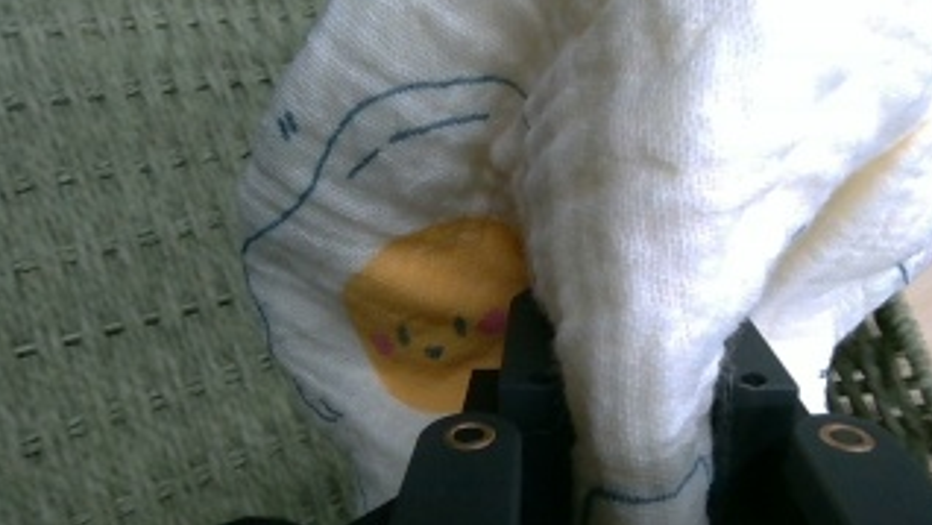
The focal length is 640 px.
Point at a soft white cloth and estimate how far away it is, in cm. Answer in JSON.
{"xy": [660, 130], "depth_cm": 7.0}
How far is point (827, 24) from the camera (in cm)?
7.5
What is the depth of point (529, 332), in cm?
9.0
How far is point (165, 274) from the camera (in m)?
0.200
